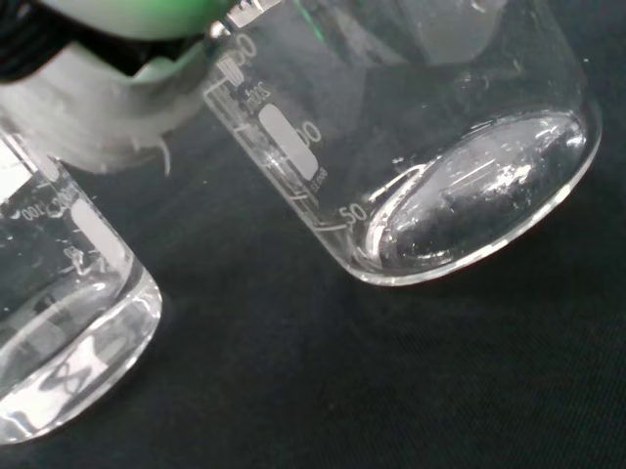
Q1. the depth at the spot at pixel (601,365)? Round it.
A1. 4 inches

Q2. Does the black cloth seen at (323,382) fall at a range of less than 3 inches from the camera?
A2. no

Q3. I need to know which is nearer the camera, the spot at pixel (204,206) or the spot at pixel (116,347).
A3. the spot at pixel (116,347)

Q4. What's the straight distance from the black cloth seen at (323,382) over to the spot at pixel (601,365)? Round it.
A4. 2 inches

